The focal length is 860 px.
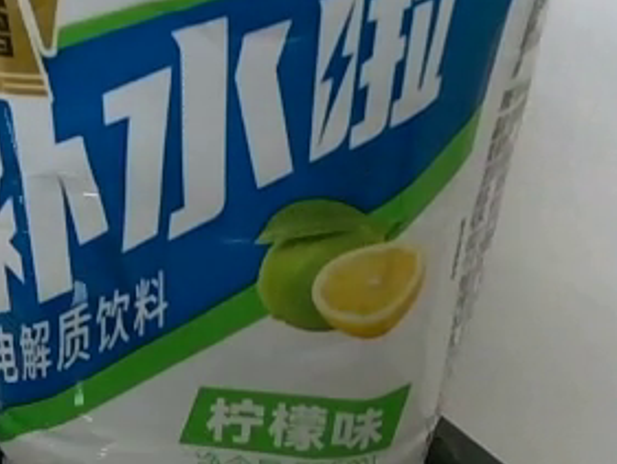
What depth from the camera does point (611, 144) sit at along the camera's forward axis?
0.866 feet

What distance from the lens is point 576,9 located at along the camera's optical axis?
0.259m

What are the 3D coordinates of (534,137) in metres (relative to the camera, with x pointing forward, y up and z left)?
(0.268, 0.028, -0.068)

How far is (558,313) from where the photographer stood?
0.903ft

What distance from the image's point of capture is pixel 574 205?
269 millimetres

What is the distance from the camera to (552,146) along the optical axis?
0.267m

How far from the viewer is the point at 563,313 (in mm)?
275

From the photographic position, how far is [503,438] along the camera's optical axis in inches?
11.23

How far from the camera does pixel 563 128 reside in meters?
0.266

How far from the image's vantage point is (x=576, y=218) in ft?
0.883
